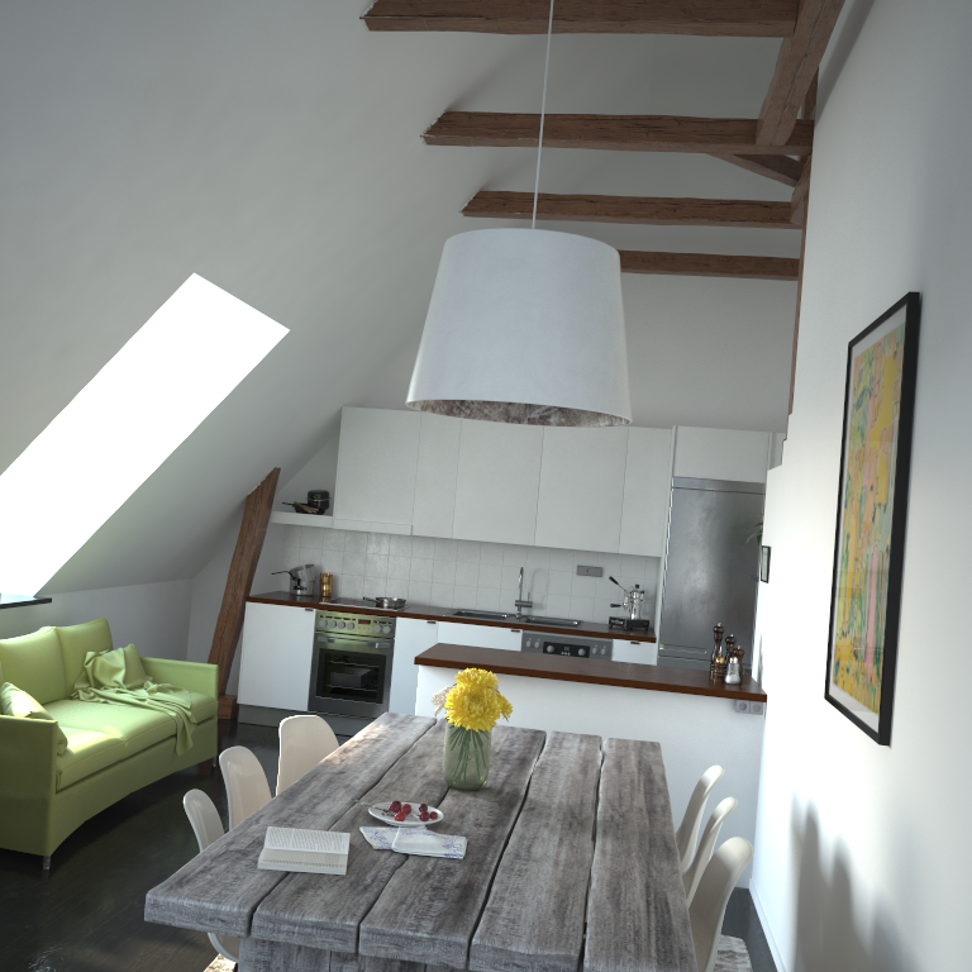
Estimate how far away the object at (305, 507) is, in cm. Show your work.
Edge pixels: (281, 504), (324, 509)
True size: about 32.5 cm
Apparent size = sqrt((324 - 281)^2 + (509 - 504)^2) = 43 px
Focal length: about 1120 px
Depth = focal length * true size / apparent size = 1120 * 32.5 / 43 = 846.5 cm
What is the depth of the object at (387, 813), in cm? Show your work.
Edge pixels: (367, 810), (419, 810)
True size: about 14.0 cm
Apparent size = 419 - 367 = 52 px
Depth = focal length * true size / apparent size = 1120 * 14.0 / 52 = 301.5 cm
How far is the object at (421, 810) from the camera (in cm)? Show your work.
Edge pixels: (386, 810), (441, 816)
True size: about 15.0 cm
Apparent size = sqrt((441 - 386)^2 + (816 - 810)^2) = 55 px
Depth = focal length * true size / apparent size = 1120 * 15.0 / 55 = 305.5 cm
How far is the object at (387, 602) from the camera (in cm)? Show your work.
Edge pixels: (362, 600), (405, 604)
True size: about 31.9 cm
Apparent size = sqrt((405 - 362)^2 + (604 - 600)^2) = 43 px
Depth = focal length * true size / apparent size = 1120 * 31.9 / 43 = 830.9 cm
